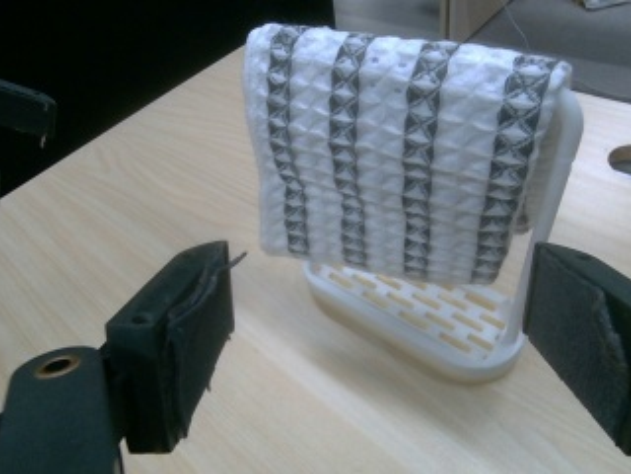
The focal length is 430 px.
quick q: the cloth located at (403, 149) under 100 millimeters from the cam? No.
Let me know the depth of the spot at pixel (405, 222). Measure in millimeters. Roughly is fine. The range from the camera to the spot at pixel (405, 222) is 208 millimeters.
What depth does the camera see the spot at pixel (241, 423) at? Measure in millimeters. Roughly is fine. The spot at pixel (241, 423) has a depth from the camera of 282 millimeters.
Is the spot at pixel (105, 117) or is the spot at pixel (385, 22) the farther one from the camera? Of the spot at pixel (105, 117) and the spot at pixel (385, 22), the camera is farther from the spot at pixel (385, 22).
